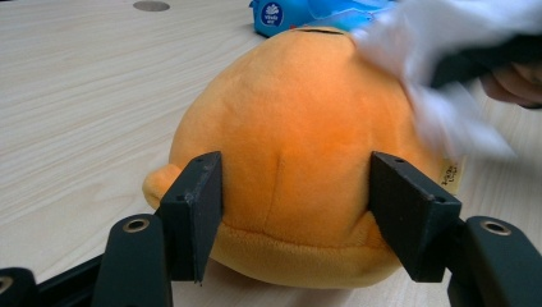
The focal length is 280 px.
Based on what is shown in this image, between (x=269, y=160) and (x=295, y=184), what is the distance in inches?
0.47

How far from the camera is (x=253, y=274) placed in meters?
0.097

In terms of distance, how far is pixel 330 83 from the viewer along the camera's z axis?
0.097 m

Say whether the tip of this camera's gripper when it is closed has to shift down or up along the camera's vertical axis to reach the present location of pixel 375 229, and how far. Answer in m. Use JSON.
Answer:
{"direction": "down", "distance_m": 0.018}

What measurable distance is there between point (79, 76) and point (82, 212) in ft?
0.510

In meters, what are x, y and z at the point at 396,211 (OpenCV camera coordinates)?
(0.037, 0.017, 0.081)

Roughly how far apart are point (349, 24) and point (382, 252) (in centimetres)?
25.5

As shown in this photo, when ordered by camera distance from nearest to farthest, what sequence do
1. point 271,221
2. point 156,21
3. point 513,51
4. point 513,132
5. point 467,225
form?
point 467,225 < point 271,221 < point 513,51 < point 513,132 < point 156,21

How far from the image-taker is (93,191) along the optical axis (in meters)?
0.165

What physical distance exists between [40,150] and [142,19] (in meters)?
0.247

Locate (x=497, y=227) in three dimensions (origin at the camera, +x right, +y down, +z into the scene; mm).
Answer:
(53, 17, 64)

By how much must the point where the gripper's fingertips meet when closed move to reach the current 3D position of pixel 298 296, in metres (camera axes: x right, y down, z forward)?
(0.004, 0.064, 0.025)

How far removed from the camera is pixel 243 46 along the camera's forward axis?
34.0cm

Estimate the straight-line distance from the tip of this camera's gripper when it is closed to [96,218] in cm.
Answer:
11.7

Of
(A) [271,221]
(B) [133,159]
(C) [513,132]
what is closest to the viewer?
(A) [271,221]

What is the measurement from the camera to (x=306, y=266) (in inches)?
3.58

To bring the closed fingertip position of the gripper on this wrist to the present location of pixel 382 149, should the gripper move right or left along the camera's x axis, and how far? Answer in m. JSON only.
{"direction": "right", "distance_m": 0.030}

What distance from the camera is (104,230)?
149 millimetres

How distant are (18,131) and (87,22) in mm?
205

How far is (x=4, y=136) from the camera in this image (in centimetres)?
18.7

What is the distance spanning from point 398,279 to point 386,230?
0.280ft

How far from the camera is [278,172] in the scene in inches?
3.56

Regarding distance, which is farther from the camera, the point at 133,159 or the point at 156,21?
the point at 156,21

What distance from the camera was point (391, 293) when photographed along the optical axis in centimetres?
14.5

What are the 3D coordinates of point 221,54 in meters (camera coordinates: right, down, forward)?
(-0.056, -0.114, 0.317)

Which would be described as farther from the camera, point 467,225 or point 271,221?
point 271,221

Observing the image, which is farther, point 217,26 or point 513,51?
point 217,26
